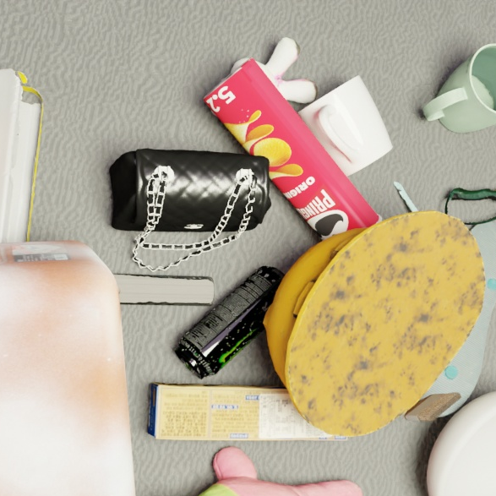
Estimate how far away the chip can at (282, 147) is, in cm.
83.4
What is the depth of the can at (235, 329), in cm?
81.7
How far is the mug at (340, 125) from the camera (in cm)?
85.9
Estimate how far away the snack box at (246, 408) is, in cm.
81.4
